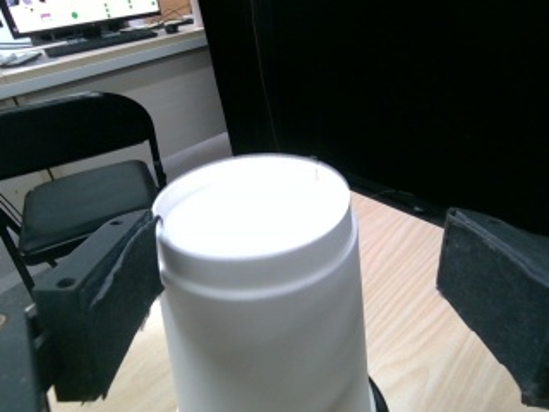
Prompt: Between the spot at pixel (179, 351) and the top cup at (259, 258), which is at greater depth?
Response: the spot at pixel (179, 351)

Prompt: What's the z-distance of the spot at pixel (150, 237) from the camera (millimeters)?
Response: about 92 mm

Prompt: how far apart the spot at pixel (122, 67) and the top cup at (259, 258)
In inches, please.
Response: about 59.4 in

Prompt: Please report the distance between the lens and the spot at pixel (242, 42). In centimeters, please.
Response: about 127.0 cm

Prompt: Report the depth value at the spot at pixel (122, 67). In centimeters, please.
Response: about 138.9 cm

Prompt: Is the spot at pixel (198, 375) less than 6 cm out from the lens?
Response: no

